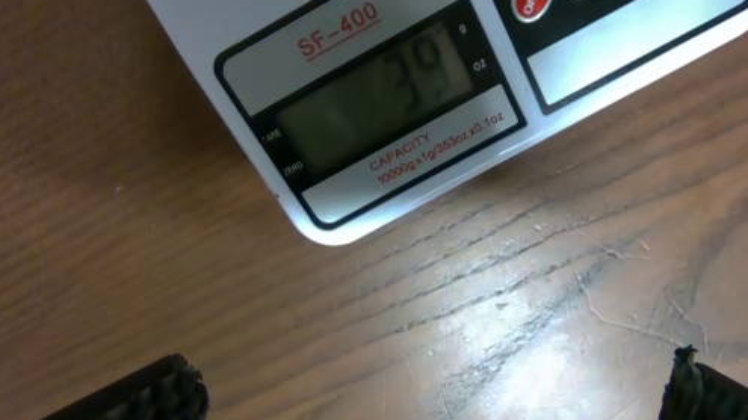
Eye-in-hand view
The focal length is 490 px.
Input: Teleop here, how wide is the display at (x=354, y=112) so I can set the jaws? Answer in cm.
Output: Approximately 2.1 cm.
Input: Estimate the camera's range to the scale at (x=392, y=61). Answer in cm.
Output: That's 13.2 cm.
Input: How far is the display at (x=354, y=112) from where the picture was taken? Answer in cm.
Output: I'd estimate 13.5 cm.
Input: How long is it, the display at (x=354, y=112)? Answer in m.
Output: Roughly 0.052 m at its longest.
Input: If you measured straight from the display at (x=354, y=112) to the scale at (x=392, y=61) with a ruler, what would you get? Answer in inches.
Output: My estimate is 0.7 in.
